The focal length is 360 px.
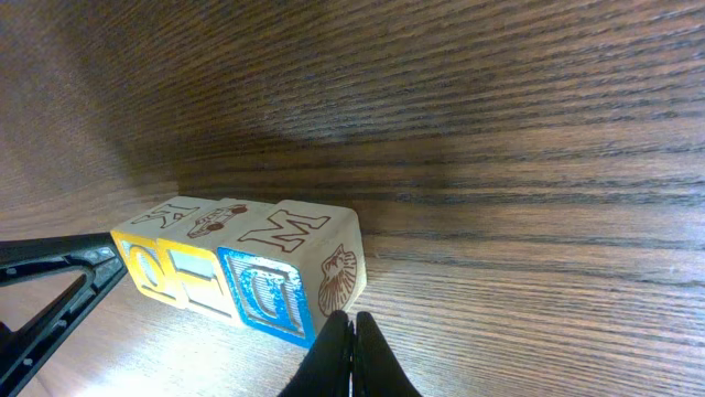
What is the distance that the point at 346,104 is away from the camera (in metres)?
0.095

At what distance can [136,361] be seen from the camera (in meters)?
0.300

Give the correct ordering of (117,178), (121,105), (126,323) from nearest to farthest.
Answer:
1. (121,105)
2. (117,178)
3. (126,323)

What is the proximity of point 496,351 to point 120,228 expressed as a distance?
0.133 meters

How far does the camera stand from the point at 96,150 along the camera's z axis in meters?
0.175

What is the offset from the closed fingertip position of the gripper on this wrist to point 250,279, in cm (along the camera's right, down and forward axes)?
(-2.7, -1.3, 0.2)

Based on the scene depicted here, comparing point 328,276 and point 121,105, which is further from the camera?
point 121,105

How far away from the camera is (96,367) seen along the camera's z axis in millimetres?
382

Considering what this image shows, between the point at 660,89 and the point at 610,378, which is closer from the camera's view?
the point at 660,89

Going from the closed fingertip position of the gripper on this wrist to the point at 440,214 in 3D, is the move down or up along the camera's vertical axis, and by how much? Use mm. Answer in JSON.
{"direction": "up", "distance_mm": 30}

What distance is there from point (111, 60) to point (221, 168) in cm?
6.2

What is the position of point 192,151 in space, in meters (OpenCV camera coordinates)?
(-0.060, -0.018, 0.137)

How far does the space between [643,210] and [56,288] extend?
42.4 centimetres

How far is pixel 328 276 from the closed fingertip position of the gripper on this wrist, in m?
0.015

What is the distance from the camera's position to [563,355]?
9.5 cm

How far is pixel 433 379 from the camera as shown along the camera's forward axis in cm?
12.5

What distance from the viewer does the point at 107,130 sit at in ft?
0.529

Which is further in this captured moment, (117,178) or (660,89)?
(117,178)

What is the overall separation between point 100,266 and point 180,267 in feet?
0.159

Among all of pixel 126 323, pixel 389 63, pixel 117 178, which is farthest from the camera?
pixel 126 323

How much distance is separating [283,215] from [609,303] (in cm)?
8.8

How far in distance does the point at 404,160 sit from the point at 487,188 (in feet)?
0.071

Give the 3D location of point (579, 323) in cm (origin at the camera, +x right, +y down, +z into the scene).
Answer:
(5.8, 3.2, 8.9)

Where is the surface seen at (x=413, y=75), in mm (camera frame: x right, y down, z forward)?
(15, -28, 83)

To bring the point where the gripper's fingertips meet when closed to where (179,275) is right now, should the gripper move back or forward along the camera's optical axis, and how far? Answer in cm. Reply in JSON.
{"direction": "forward", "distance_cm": 2.2}

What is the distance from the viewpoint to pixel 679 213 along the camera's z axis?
69 millimetres

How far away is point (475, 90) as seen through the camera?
0.256 feet
